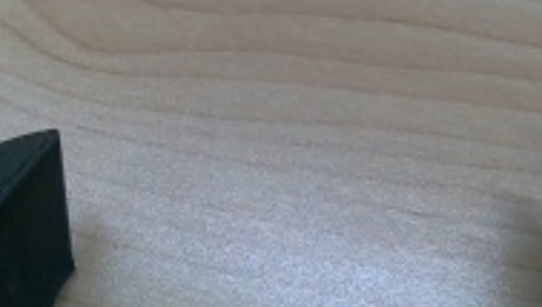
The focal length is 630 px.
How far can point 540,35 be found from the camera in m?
0.126

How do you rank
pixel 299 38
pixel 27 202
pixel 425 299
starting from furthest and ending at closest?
1. pixel 299 38
2. pixel 425 299
3. pixel 27 202

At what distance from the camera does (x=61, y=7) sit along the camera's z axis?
0.414 ft

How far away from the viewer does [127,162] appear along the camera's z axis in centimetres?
11.1

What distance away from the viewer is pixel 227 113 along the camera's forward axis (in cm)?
11.6

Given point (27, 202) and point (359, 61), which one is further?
point (359, 61)

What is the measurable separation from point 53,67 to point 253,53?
39 mm

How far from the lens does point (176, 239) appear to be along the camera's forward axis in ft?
0.346

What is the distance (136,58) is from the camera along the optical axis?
12.1 centimetres

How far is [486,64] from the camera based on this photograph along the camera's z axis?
12.2 cm

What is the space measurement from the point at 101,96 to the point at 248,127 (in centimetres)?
2.9

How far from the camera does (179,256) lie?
10.4 centimetres

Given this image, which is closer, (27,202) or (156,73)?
(27,202)

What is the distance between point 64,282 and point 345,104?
0.058m

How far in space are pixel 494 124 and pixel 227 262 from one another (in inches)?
2.18

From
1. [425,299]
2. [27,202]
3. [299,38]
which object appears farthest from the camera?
[299,38]

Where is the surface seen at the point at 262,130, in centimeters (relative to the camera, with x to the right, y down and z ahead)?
(-0.2, -0.4, 11.5)

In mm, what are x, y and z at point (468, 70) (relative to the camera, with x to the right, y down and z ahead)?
(38, -16, 122)

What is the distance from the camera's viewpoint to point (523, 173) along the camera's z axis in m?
0.112

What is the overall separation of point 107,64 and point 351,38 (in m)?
0.048

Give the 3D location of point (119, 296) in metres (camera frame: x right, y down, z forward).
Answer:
(-0.024, 0.023, 0.101)
